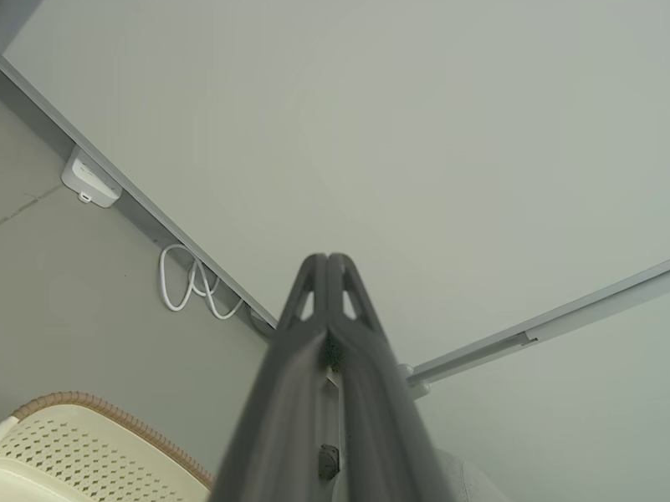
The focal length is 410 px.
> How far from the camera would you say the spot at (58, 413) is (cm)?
Relative to the camera, the spot at (58, 413) sits at a depth of 40.0 cm.
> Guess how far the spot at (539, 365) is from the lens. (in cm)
Relative to the camera, the spot at (539, 365) sits at a depth of 90.4 cm.
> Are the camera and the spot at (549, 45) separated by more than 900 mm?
no
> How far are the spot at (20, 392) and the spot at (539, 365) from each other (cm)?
Taking depth into account, the spot at (20, 392) and the spot at (539, 365) are 93.8 cm apart.
